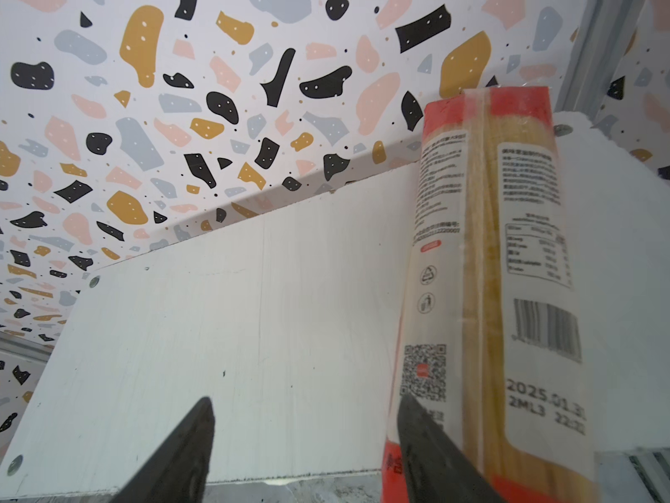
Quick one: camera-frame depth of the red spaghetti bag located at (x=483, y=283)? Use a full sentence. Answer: The camera sees the red spaghetti bag located at (x=483, y=283) at a depth of 5.8 inches.
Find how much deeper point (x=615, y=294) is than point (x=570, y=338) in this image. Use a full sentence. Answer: Relative to point (x=570, y=338), point (x=615, y=294) is further back by 1.1 inches.
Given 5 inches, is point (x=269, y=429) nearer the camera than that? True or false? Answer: False
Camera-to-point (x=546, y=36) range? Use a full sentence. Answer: The camera sees point (x=546, y=36) at a depth of 12.6 inches.
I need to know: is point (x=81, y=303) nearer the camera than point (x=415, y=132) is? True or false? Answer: True
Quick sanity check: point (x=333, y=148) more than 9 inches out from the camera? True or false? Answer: True
